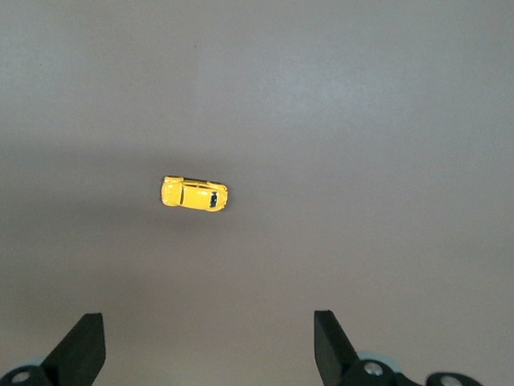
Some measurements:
- How much more forward travel do the fingers need to be level with the yellow beetle car?
- about 15.2 inches
- How big a vertical shift, in the gripper frame, aims the gripper at the yellow beetle car?
- up by 0.3 inches
- Give me the side offset to the yellow beetle car, measured from the fingertips.
- left by 2.3 inches
